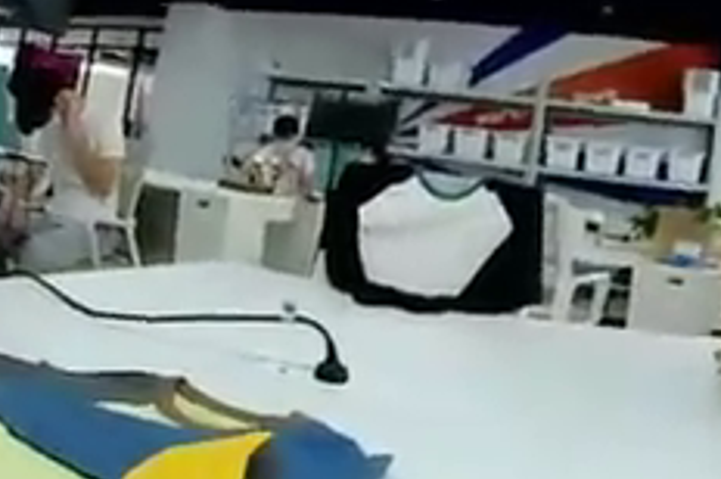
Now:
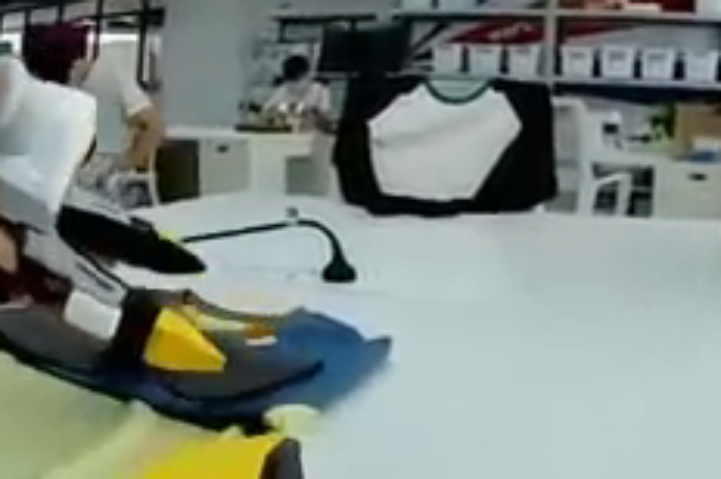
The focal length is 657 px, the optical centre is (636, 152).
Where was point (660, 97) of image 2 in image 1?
[642, 197]
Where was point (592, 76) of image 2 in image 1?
[575, 169]
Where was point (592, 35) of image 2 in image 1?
[578, 128]
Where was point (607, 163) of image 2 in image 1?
[587, 261]
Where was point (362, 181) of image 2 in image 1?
[348, 268]
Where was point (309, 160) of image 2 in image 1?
[288, 227]
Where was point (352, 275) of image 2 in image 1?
[344, 376]
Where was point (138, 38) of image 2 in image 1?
[129, 75]
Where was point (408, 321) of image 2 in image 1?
[404, 433]
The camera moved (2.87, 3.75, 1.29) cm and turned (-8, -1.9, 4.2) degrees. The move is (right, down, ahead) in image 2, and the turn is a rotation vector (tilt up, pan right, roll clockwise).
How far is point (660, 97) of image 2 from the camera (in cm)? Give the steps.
Same point in image 1: (642, 197)
Lens distortion: small
Without the rotation = (642, 197) rotated by (8, 1.9, -4.2) degrees = (664, 104)
Parallax in y = 104 - 97 = 7 px, too small to triangulate
Depth by eye ≈ 515.9 cm
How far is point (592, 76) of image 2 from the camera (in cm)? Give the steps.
Same point in image 1: (575, 169)
Lens distortion: small
Without the rotation = (575, 169) rotated by (8, 1.9, -4.2) degrees = (595, 81)
Parallax in y = 81 - 76 = 5 px, too small to triangulate
Depth by eye ≈ 522.7 cm
